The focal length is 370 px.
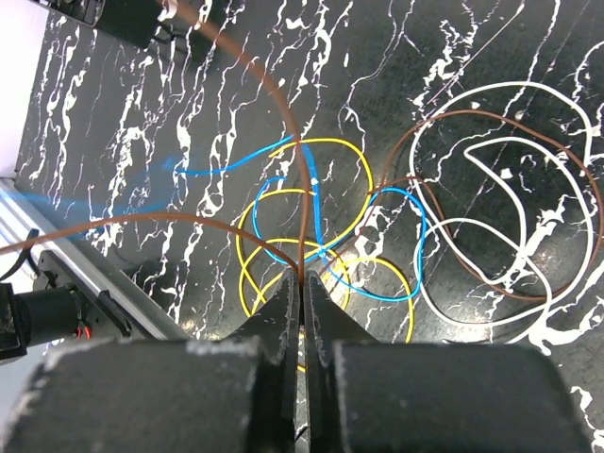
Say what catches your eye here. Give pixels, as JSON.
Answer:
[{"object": "brown cable", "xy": [283, 113]}]

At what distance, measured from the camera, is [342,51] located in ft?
0.926

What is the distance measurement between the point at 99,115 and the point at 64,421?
49.3 cm

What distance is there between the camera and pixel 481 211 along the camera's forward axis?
0.776 ft

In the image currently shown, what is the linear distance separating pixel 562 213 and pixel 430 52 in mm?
134

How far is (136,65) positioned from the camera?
1.323 feet

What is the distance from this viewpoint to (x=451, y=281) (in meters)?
0.247

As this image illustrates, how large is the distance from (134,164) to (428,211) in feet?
1.056

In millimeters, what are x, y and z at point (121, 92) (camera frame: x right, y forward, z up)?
(-210, 418, 158)

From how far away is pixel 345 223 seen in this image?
284 mm

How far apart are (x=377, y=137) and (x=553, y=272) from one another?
143 mm

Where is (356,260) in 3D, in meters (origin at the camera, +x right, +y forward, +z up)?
(0.038, 0.280, -0.023)

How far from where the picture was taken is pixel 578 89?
21.0 centimetres

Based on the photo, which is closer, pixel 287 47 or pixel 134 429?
pixel 134 429

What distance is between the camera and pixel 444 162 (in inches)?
9.74

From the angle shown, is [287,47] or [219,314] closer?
[287,47]

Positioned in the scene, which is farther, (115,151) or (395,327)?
(115,151)

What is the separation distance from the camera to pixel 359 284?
0.279 metres
